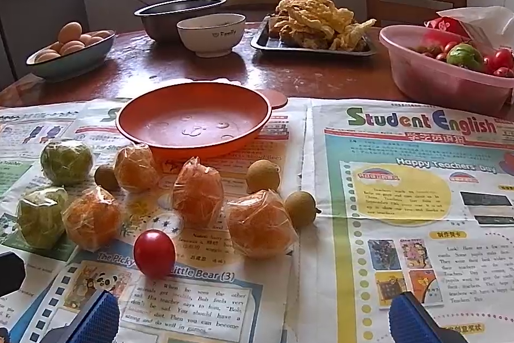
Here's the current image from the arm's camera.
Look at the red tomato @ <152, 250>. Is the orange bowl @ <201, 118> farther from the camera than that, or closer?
farther

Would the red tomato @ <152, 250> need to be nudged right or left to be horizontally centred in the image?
right

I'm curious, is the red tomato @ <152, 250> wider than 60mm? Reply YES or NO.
NO

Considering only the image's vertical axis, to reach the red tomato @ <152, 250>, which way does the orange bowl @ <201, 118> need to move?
down

